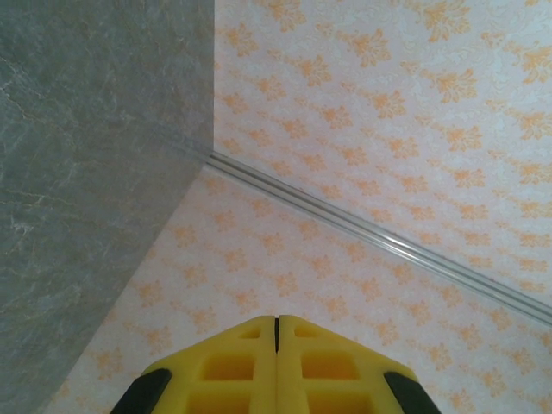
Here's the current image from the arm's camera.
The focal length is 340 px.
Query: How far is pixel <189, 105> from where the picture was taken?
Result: 0.539 meters
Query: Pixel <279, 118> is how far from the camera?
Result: 0.638 meters
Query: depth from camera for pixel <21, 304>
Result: 0.356 meters
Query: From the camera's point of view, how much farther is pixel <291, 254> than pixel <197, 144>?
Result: 0.116 meters
